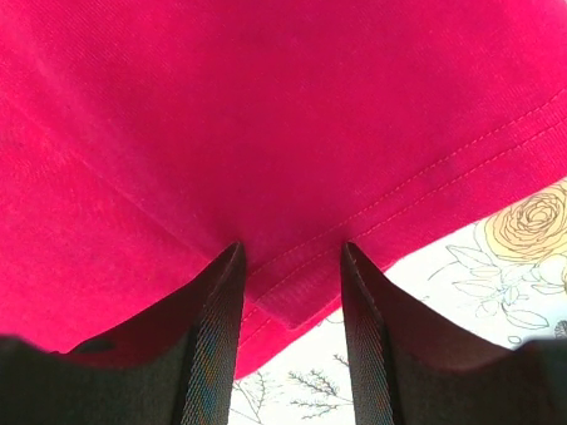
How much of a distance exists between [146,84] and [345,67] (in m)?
0.049

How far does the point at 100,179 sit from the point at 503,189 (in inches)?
4.43

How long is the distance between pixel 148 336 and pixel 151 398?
0.96 inches

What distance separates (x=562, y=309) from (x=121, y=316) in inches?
6.29

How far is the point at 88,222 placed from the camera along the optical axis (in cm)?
14.4

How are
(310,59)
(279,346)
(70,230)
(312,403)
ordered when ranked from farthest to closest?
(312,403)
(279,346)
(70,230)
(310,59)

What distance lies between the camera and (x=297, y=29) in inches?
4.51

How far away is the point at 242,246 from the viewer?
142 mm

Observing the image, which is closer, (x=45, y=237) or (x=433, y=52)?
(x=433, y=52)

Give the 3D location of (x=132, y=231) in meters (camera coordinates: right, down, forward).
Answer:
(-0.044, 0.005, 0.147)

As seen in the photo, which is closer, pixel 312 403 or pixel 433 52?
pixel 433 52

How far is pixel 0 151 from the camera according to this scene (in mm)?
130

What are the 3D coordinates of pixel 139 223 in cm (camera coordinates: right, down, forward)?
(-4.2, 0.3, 14.6)

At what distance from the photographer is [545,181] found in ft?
0.445

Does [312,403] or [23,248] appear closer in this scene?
[23,248]

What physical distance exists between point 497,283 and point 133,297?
0.124 m

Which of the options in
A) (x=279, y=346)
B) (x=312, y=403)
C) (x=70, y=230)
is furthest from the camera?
(x=312, y=403)

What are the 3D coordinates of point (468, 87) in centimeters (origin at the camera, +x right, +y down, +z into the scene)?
(4.8, -3.2, 12.4)

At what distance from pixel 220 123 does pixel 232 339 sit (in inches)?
2.12

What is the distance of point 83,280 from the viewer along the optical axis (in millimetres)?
156

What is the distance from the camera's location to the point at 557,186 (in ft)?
0.493

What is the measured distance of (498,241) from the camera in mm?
162

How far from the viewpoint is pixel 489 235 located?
0.525ft
